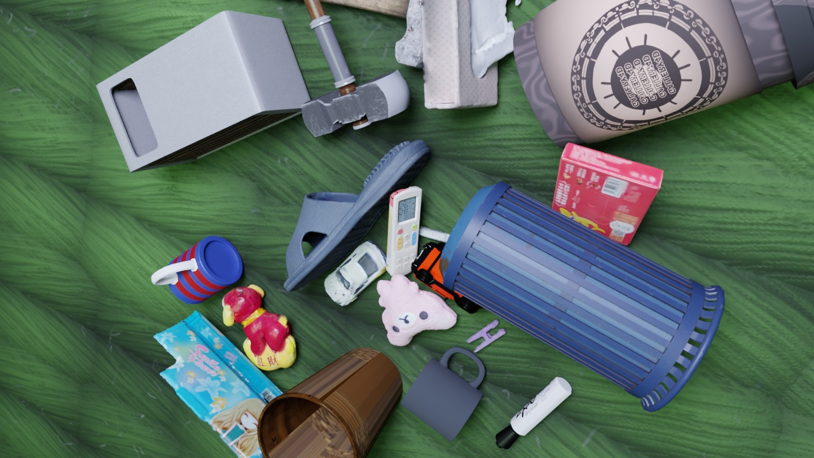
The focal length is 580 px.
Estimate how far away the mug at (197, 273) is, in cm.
81.9
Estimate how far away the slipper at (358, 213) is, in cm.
71.2
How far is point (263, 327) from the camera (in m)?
0.796
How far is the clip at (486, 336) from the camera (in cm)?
72.1
